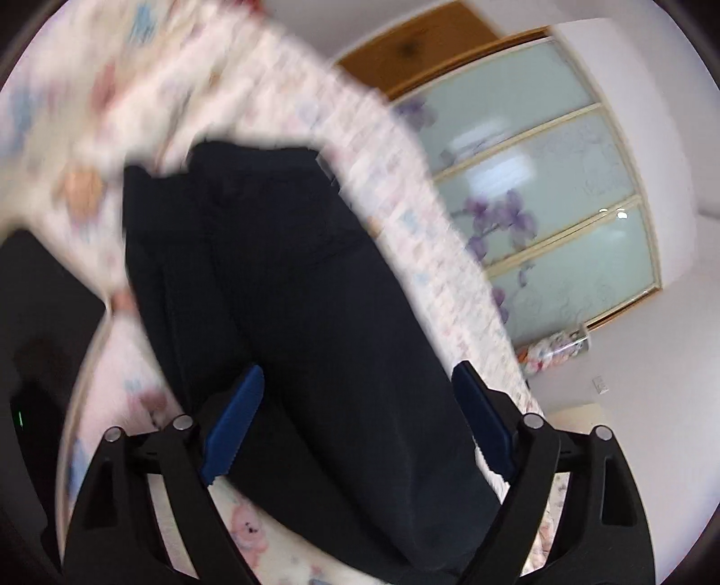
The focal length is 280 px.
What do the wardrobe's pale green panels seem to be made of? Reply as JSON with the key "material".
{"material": "glass"}
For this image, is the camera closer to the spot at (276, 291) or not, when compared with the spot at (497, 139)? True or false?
true
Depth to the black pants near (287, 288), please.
14.9 centimeters
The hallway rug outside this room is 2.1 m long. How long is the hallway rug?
2.1 m
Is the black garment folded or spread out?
It is folded lengthwise and laid on the bed.
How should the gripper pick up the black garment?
Pinch a fold of the fabric and lift slowly so it doesn't snag the bedding.
